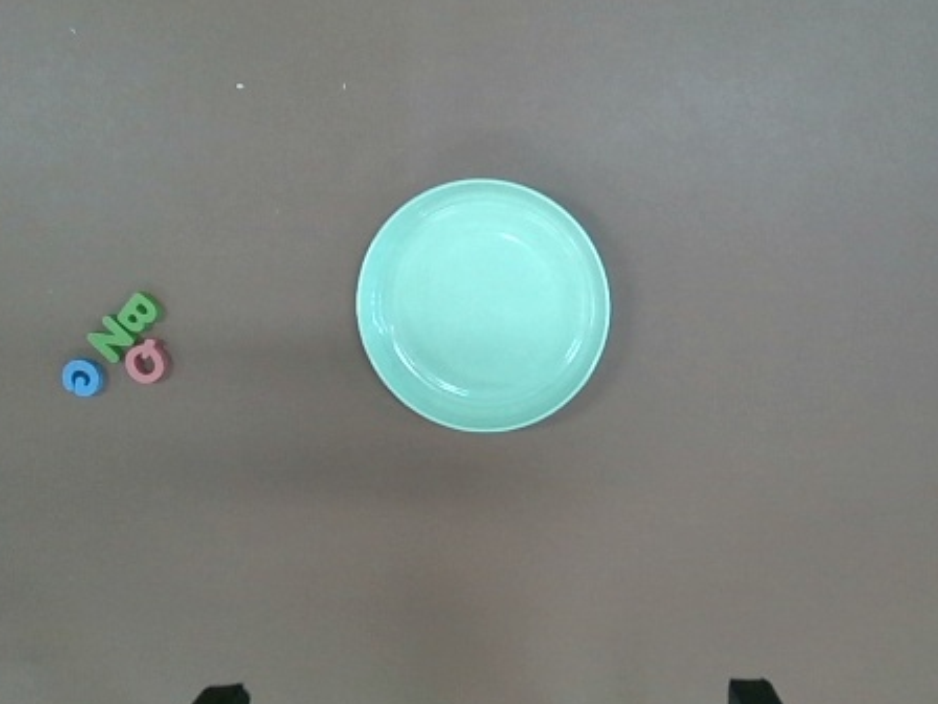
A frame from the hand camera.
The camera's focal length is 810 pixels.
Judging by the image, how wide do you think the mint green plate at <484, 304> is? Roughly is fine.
20 centimeters
